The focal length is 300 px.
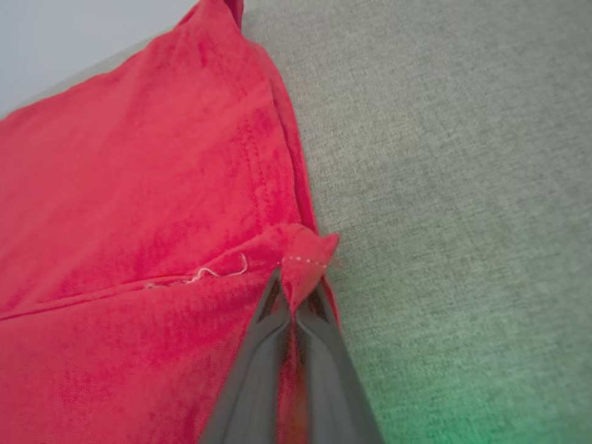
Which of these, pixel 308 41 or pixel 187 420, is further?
pixel 308 41

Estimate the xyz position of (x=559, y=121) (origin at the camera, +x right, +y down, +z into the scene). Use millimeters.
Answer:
(90, -35, 105)

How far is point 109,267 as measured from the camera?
0.118 metres

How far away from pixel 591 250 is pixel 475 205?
1.31 inches

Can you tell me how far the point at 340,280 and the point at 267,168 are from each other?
0.173 feet

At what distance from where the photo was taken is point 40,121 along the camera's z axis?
19.6 cm

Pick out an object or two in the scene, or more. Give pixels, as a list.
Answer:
- loose white thread (245, 263)

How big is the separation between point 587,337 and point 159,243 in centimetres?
14.0

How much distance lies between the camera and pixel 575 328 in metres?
0.078

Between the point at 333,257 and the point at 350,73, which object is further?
the point at 350,73

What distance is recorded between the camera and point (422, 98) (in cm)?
12.3

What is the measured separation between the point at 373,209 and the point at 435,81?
0.063m

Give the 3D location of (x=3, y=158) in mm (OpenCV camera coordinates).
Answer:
(-186, -41, 187)

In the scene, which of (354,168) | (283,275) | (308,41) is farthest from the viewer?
(308,41)

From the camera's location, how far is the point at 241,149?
12.8cm

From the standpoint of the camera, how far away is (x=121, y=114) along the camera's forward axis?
0.164 metres

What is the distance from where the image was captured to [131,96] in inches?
6.60

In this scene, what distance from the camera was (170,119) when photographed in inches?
6.00
